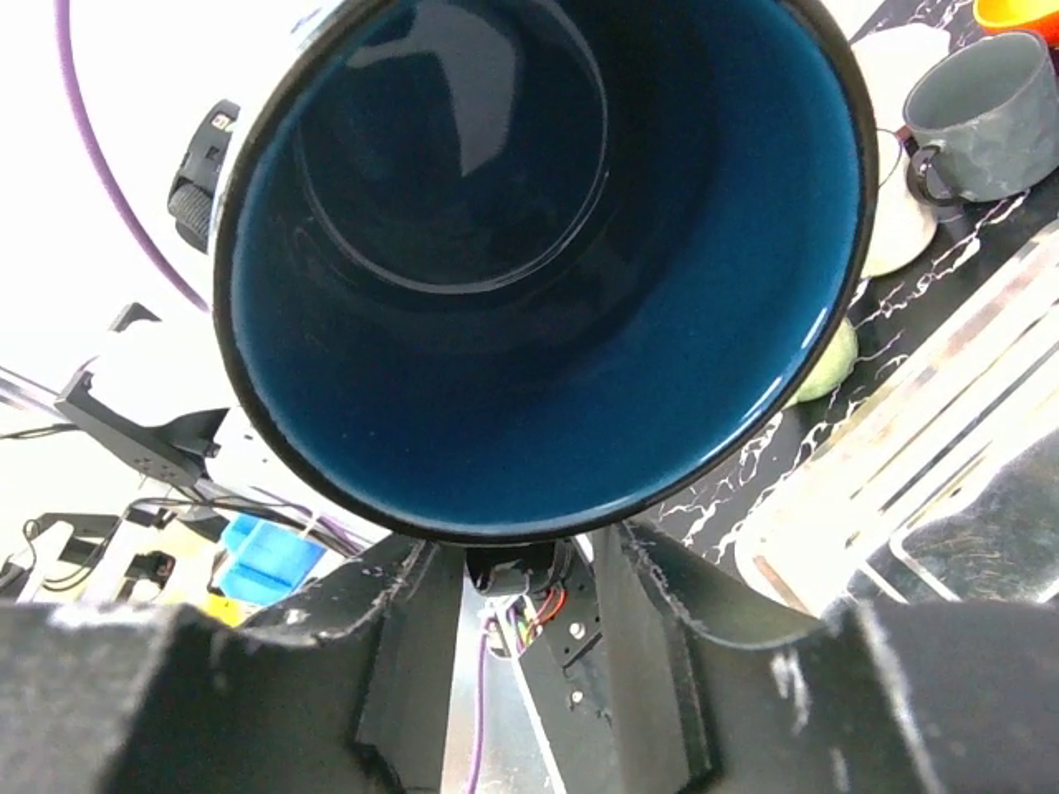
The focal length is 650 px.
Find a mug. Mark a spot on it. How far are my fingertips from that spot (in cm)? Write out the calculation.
Where the fingertips would meet: at (528, 488), depth ≈ 14.9 cm
Mug: at (998, 116), depth ≈ 43.5 cm
Ahead = object depth - fingertip depth = 43.5 - 14.9 = 28.6 cm
Right of the fingertips ≈ 31.6 cm
Down from the fingertips ≈ -21.4 cm
Total distance = √(ahead² + right² + down²) = √(28.6² + 31.6² + (-21.4)²) = 47.7 cm
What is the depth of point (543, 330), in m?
0.14
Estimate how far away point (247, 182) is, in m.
0.07
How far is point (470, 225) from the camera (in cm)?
13.7
